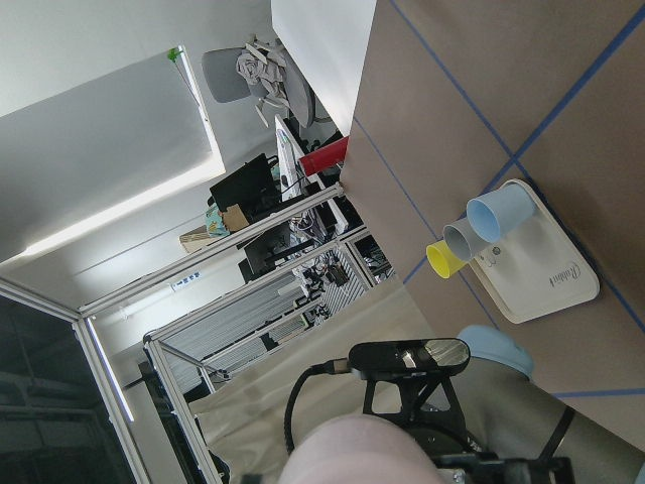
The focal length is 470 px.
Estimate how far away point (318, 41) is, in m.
1.46
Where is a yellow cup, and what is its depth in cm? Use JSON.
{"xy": [441, 259], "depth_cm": 97.9}
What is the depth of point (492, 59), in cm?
67.5
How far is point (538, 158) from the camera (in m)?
0.69
